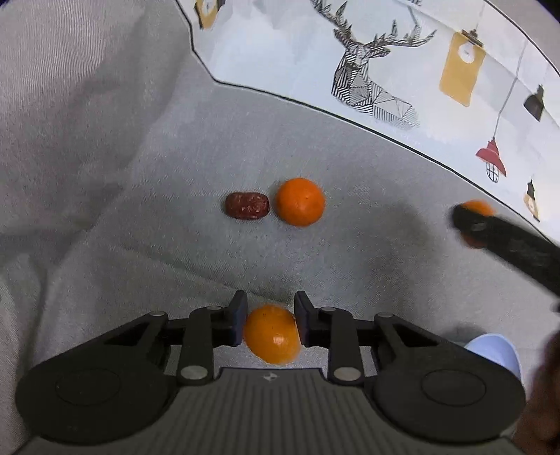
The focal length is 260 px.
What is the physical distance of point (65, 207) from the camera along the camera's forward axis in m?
0.143

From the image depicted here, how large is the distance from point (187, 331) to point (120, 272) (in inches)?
5.01

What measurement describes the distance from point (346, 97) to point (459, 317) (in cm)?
28.2

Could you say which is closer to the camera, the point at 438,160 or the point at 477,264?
the point at 477,264

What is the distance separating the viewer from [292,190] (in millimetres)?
190

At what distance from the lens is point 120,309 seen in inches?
6.41

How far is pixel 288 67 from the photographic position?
10.88 inches

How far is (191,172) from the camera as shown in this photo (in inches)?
8.35

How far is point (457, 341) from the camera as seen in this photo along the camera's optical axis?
194 mm

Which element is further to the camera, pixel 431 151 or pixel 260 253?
pixel 431 151

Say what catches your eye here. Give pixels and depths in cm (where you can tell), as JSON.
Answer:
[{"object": "red date", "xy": [247, 205], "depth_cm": 19.2}, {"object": "tangerine", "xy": [300, 201], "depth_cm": 18.9}, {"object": "light blue dish", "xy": [497, 354]}, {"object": "small smooth orange fruit", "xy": [272, 334], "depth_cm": 12.6}, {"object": "dark blurred bar", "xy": [508, 244]}, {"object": "grey cloth", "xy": [140, 174], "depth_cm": 20.3}]

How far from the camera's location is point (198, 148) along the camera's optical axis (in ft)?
0.727

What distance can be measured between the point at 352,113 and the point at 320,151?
8.2 centimetres

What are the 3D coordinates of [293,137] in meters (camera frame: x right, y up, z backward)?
(0.021, 0.095, -0.244)

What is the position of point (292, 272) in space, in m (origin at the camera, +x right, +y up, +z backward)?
(0.015, -0.030, -0.197)

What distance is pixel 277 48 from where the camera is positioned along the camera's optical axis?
0.279 meters

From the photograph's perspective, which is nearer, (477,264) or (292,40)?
(477,264)

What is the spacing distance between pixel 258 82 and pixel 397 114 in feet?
0.590
